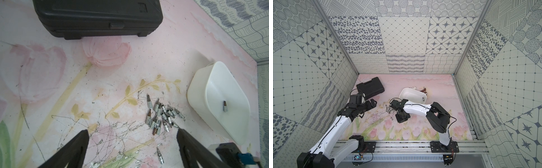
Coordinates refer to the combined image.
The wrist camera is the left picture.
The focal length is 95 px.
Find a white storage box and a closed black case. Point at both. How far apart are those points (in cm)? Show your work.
White storage box: at (195, 94), depth ≈ 27.6 cm
Closed black case: at (94, 17), depth ≈ 15.4 cm
Difference across the image ≈ 27.7 cm
Depth difference = 27.6 - 15.4 = 12.2 cm
Straight-line distance = sqrt(difference across the image^2 + depth difference^2) = sqrt(27.7^2 + 12.2^2) = 30.3 cm
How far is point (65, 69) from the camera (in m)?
0.182
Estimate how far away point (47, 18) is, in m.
0.131
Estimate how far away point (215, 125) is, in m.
0.288
